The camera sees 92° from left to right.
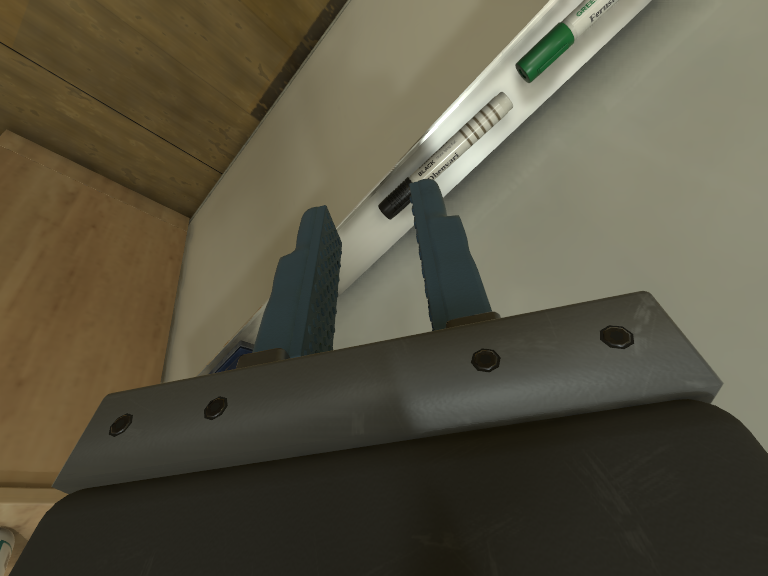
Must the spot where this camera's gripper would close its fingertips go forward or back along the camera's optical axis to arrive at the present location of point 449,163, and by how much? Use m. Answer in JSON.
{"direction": "forward", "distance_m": 0.168}

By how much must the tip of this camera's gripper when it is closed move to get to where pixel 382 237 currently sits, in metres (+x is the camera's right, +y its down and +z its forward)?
(0.003, -0.022, 0.228)

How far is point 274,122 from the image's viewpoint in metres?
0.91

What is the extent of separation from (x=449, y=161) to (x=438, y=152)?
1.2cm

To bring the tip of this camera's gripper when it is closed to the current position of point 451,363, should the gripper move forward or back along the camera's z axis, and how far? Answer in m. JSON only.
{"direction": "back", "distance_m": 0.088}

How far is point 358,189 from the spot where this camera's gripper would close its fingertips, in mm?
363

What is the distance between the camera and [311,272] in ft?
0.38

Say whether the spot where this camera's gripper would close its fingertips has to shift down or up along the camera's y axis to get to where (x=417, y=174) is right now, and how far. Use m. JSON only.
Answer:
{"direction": "up", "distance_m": 0.069}

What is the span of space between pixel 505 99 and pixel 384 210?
13.1cm

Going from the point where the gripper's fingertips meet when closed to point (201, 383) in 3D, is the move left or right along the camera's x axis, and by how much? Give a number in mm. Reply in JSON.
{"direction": "left", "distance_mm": 33}

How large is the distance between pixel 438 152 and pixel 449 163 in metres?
0.01

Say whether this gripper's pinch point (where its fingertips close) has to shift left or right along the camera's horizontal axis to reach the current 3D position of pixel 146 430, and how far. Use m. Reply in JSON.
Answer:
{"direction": "left", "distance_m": 0.041}

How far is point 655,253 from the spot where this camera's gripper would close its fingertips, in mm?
174

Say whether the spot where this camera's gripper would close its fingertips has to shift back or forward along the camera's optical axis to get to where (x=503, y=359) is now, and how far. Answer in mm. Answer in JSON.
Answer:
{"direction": "back", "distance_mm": 90}

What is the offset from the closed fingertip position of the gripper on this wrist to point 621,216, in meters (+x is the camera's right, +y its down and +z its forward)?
(0.155, -0.016, 0.086)

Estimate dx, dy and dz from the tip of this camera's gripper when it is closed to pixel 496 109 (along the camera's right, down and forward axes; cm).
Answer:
(9.4, -11.3, 14.6)

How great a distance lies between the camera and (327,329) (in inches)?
4.60

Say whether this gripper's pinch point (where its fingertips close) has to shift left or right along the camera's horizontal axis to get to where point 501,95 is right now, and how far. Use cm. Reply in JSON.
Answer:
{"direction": "right", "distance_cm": 9.7}

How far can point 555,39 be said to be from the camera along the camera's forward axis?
0.27 meters

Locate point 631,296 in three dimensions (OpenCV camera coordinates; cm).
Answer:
(4.3, 0.1, 6.4)
